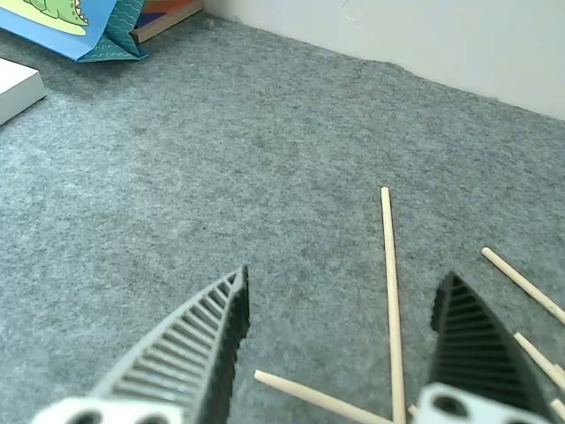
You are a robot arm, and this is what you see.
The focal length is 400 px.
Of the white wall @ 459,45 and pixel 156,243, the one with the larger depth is the white wall @ 459,45.
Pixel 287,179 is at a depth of 29.2 cm.
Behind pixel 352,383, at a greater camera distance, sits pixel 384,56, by 23.1 cm.
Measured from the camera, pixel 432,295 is 23.6 cm away.
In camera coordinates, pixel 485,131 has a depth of 36.2 cm.
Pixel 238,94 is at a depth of 36.4 cm.
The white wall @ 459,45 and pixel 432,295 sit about 27.5 cm from each other.
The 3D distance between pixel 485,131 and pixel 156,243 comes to 30.1 cm.
